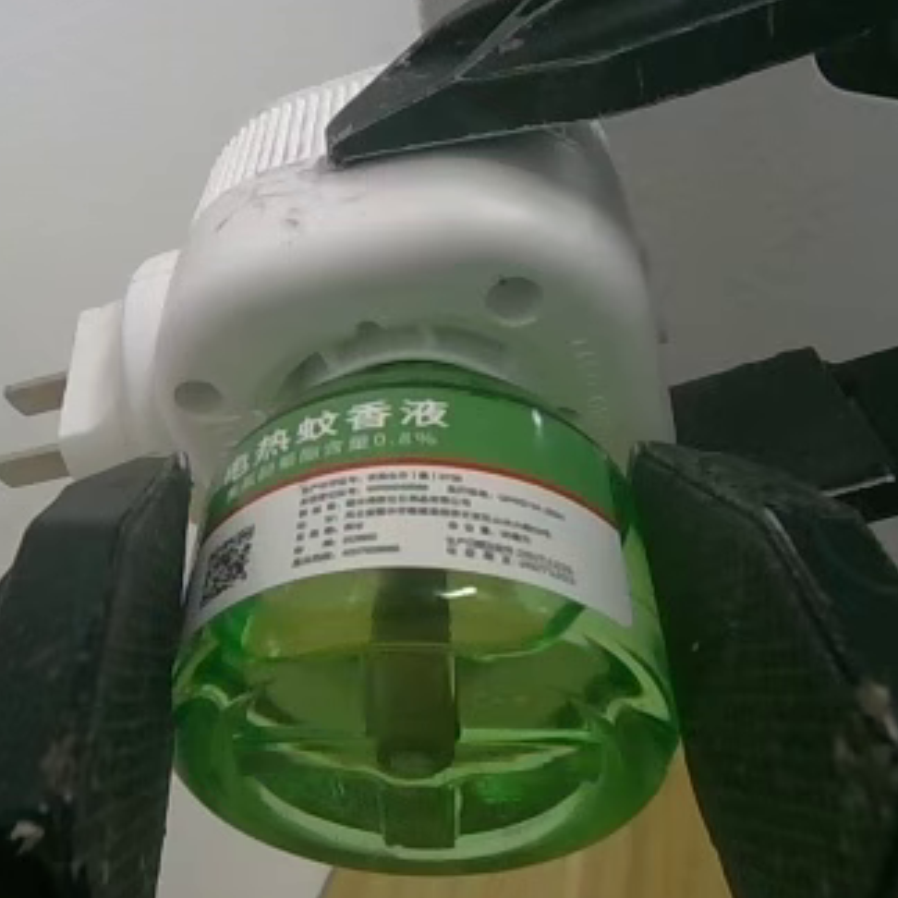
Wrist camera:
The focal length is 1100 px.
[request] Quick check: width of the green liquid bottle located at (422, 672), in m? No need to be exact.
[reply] ~0.04 metres
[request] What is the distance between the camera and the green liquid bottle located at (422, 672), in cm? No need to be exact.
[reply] ~8 centimetres
